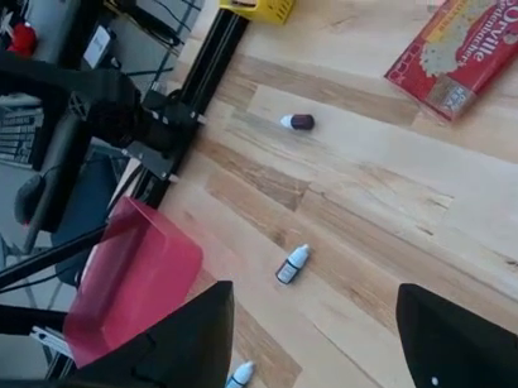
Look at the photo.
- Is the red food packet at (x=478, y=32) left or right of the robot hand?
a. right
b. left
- a.
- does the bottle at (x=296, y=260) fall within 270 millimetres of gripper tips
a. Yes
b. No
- b.
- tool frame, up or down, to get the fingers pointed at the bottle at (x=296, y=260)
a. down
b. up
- a.
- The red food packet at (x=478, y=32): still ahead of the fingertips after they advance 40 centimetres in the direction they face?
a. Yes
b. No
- b.
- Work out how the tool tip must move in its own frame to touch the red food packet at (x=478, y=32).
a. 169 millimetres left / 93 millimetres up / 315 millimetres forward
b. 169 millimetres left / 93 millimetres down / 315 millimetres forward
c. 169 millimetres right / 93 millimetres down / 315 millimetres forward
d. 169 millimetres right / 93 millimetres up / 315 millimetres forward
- d.
